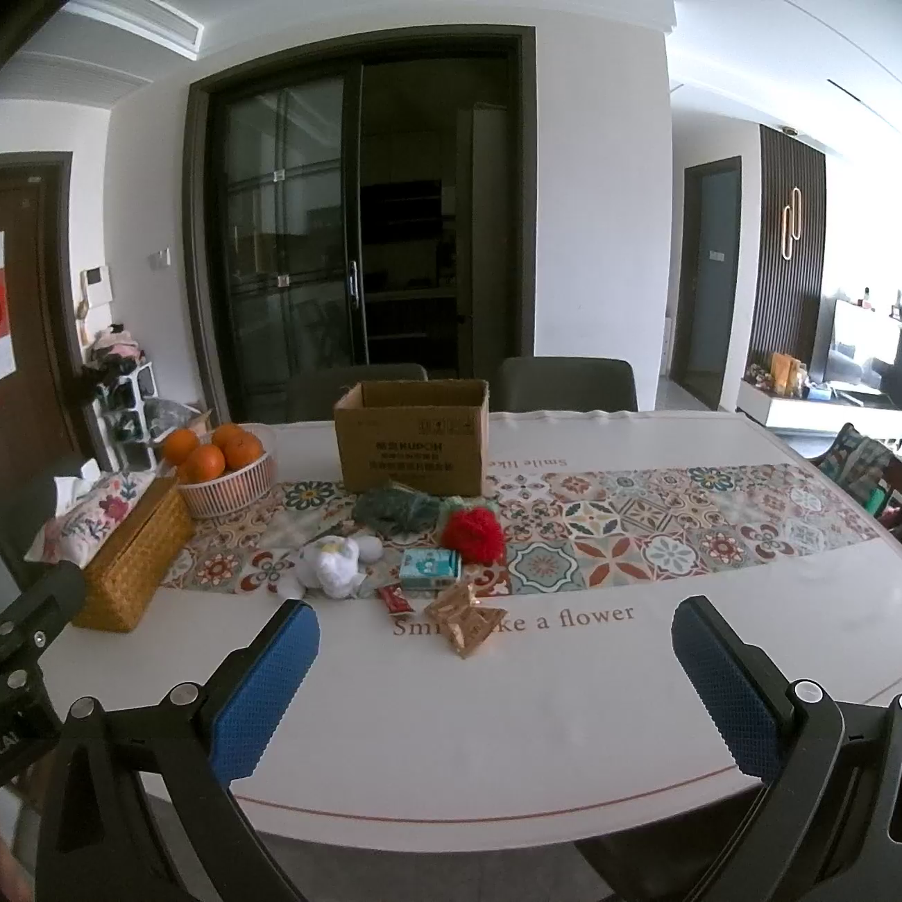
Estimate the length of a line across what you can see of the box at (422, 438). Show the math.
Actual size: about 24.1 cm
Edge pixels: (336, 438), (488, 438)
Size in the image = 488 - 336 = 152 px
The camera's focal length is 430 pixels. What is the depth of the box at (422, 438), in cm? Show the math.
Depth = focal length * actual size / size in the image = 430 * 24.1 / 152 = 68.2 cm
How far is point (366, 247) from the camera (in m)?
1.66
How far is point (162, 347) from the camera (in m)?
1.57
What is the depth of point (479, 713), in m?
0.36
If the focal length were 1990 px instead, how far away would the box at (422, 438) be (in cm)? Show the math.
Depth = focal length * actual size / size in the image = 1990 * 24.1 / 152 = 315.5 cm
